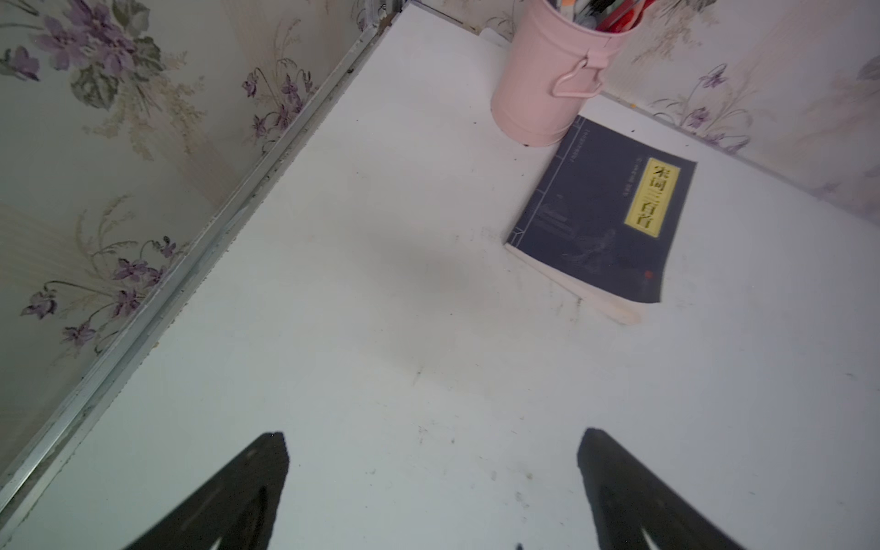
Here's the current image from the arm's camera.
How far does the arm still need to advance before the fingertips are even with the dark blue book @ <599, 214>? In centimetres, please. Just the number. Answer: 24.3
What forward distance along the tool axis separates the fingertips from the pink pen cup @ <547, 80>? In centimetres, please. Just the number. Answer: 26.3
The dark blue book @ <599, 214>, left or right of the fingertips, and how much? In centimetres, please. Just the number. Count left as positive. Answer: -16.7
How far should the hand move laterally to line up with the pink pen cup @ <547, 80>? In centimetres, please. Just the number. Use signs: + is left. Answer: -10.3
Compute the up-down displacement of the pink pen cup @ <547, 80> from the gripper's pointing axis in the end effector's frame. In centimetres, please. Just the number. Use signs: + is down. Answer: -10.6
